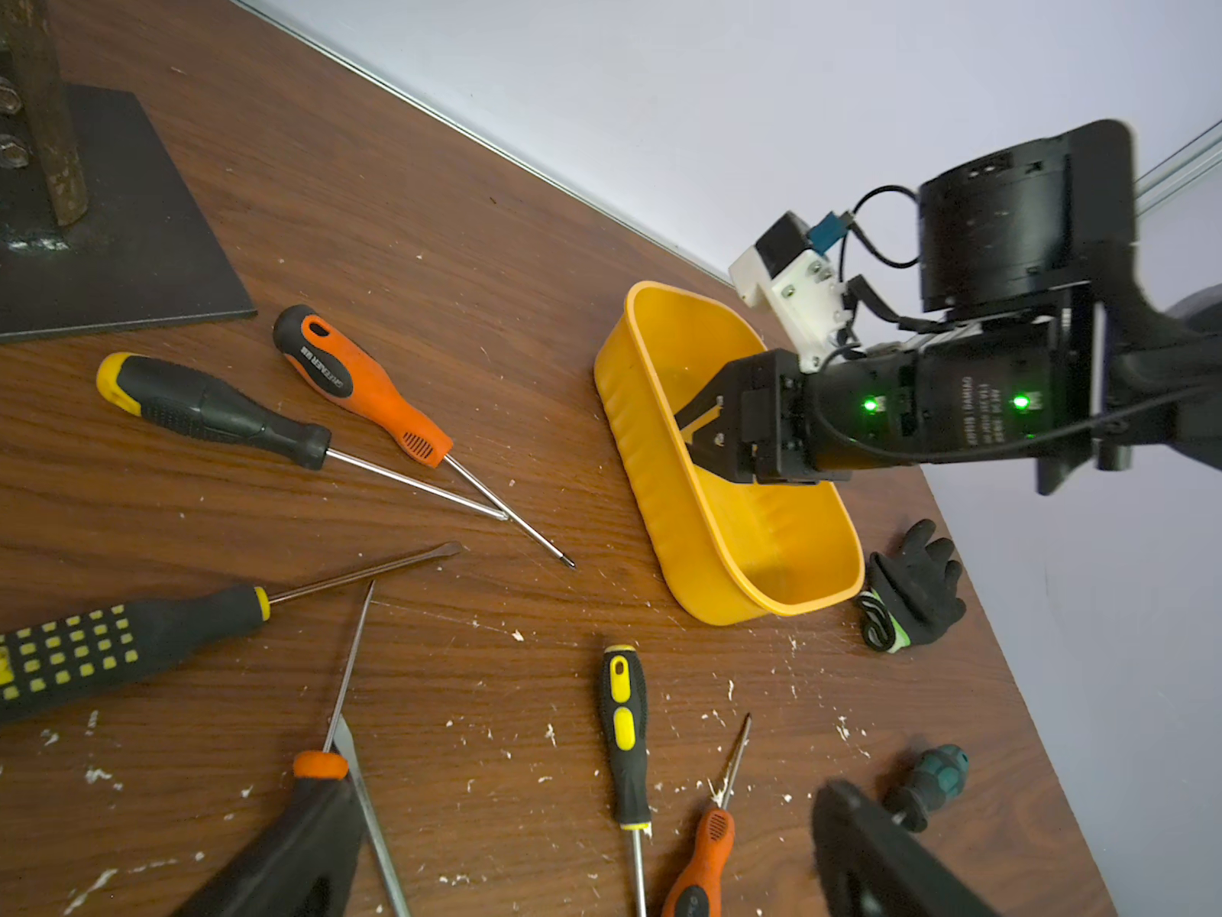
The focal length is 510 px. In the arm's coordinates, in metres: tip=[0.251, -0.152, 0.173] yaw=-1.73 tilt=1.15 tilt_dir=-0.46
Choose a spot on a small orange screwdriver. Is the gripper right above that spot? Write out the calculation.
Small orange screwdriver: at (703, 876)
Spot straight below the gripper: (361, 831)
Error right in the picture ≈ 0.164 m
Error up in the picture ≈ -0.015 m
Picture right, in the arm's axes = (cos(yaw), sin(yaw)) = (cos(-1.73), sin(-1.73)) = (-0.159, -0.987)
Picture up, in the arm's axes = (-sin(yaw), cos(yaw)) = (0.987, -0.159)
Move = error right * picture right + error up * picture up = 0.164 * (-0.159, -0.987) + (-0.015) * (0.987, -0.159) = (-0.041, -0.159) m
Goal = tip + move = (0.251, -0.152) + (-0.041, -0.159) = (0.210, -0.311) m
Length of the move = sqrt((-0.041)^2 + (-0.159)^2) = 0.164 m
Lined up (within 0.02 m)? 0.164 >= 0.02, so no
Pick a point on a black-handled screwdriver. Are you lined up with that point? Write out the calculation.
Black-handled screwdriver: at (168, 393)
Spot straight below the gripper: (361, 831)
Error right in the picture ≈ -0.117 m
Error up in the picture ≈ 0.142 m
Picture right, in the arm's axes = (cos(yaw), sin(yaw)) = (cos(-1.73), sin(-1.73)) = (-0.159, -0.987)
Picture up, in the arm's axes = (-sin(yaw), cos(yaw)) = (0.987, -0.159)
Move = error right * picture right + error up * picture up = -0.117 * (-0.159, -0.987) + 0.142 * (0.987, -0.159) = (0.159, 0.093) m
Goal = tip + move = (0.251, -0.152) + (0.159, 0.093) = (0.410, -0.059) m
Length of the move = sqrt(0.159^2 + 0.093^2) = 0.184 m
Lined up (within 0.02 m)? 0.184 >= 0.02, so no
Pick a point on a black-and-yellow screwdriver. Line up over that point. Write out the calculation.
Black-and-yellow screwdriver: at (132, 632)
Spot straight below the gripper: (361, 831)
Error right in the picture ≈ -0.094 m
Error up in the picture ≈ 0.051 m
Picture right, in the arm's axes = (cos(yaw), sin(yaw)) = (cos(-1.73), sin(-1.73)) = (-0.159, -0.987)
Picture up, in the arm's axes = (-sin(yaw), cos(yaw)) = (0.987, -0.159)
Move = error right * picture right + error up * picture up = -0.094 * (-0.159, -0.987) + 0.051 * (0.987, -0.159) = (0.065, 0.085) m
Goal = tip + move = (0.251, -0.152) + (0.065, 0.085) = (0.316, -0.067) m
Length of the move = sqrt(0.065^2 + 0.085^2) = 0.107 m
Lined up before moving (within 0.02 m)? 0.107 >= 0.02, so no
